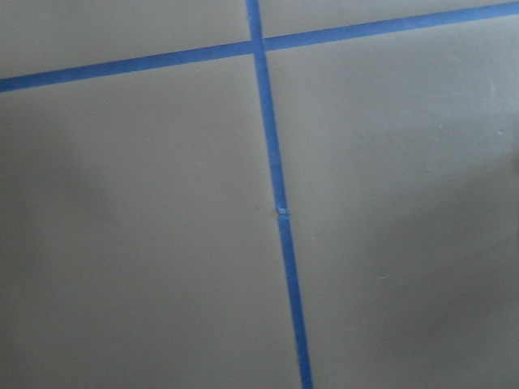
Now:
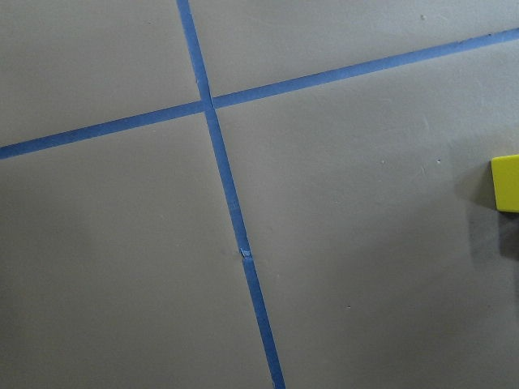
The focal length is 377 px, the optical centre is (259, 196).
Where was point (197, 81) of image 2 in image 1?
[248, 18]
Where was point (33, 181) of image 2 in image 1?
[66, 114]
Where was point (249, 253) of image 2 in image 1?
[285, 211]
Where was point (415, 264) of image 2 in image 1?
[458, 239]
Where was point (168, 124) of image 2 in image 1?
[212, 64]
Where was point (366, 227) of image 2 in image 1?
[413, 195]
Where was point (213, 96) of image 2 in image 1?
[264, 37]
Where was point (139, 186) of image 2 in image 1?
[177, 130]
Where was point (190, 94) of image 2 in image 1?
[239, 32]
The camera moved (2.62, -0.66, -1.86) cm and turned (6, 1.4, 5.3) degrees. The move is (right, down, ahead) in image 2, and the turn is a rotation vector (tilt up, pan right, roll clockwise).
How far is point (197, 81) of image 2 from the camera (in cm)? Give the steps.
Same point in image 1: (248, 18)
Lens distortion: small
Corrected for the turn = (248, 18) rotated by (-6, -1.4, -5.3) degrees = (225, 66)
Shift in x = 225 - 197 = 28 px
Pixels from centre = 225 - 259 = -34 px
Depth = (focal length * move right - pixels from centre * move ahead) / shift = (377 * 2.62 - (-34) * (-1.86)) / 28 = (987.74 - 63.24) / 28 = 924.5 / 28 = 33.0 cm
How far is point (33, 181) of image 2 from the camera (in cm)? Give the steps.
Same point in image 1: (66, 114)
Lens distortion: small
Corrected for the turn = (66, 114) rotated by (-6, -1.4, -5.3) degrees = (52, 172)
Shift in x = 52 - 33 = 19 px
Pixels from centre = 52 - 259 = -207 px
Depth = (focal length * move right - pixels from centre * move ahead) / shift = (377 * 2.62 - (-207) * (-1.86)) / 19 = (987.74 - 385.02) / 19 = 602.72 / 19 = 31.7 cm
